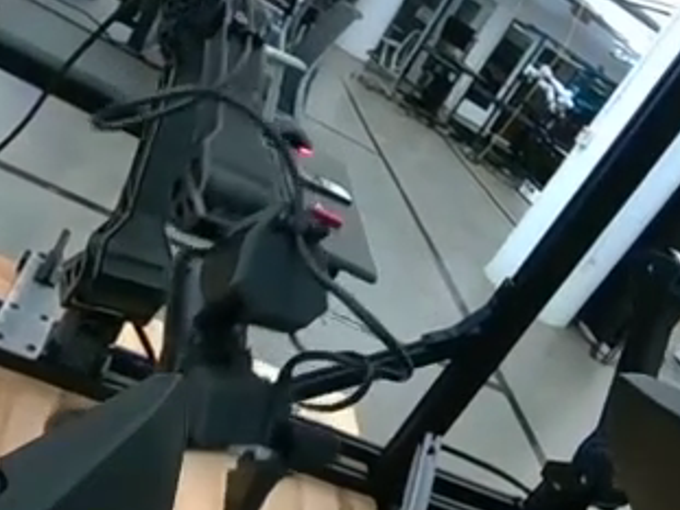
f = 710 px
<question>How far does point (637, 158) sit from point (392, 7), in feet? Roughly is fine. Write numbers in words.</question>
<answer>seventeen feet</answer>
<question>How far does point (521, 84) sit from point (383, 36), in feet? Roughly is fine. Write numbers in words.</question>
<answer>four feet</answer>
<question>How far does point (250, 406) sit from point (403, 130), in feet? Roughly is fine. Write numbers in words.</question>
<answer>nineteen feet</answer>
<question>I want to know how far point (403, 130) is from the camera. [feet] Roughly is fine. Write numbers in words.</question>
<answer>nineteen feet</answer>
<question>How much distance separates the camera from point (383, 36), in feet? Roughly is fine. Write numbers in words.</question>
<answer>eighteen feet</answer>
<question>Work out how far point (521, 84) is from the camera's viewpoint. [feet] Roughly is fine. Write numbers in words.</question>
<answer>eighteen feet</answer>
